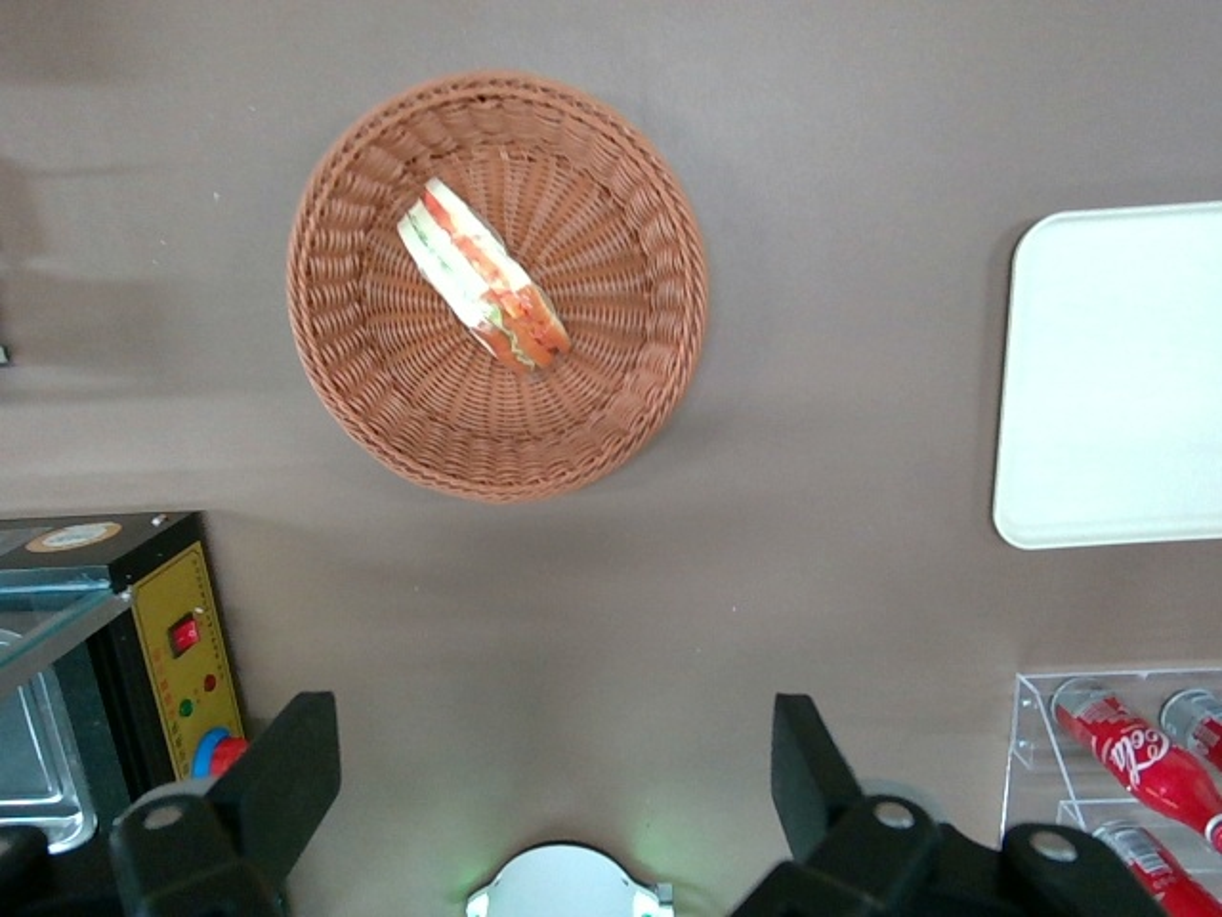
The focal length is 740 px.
How wide does the basket @ (631,362) measure?
=> 11.6 inches
what is distance of the basket @ (631,362) to the camera
=> 22.4 inches
The basket @ (631,362) and the tray @ (1117,381): distance?
=> 15.3 inches
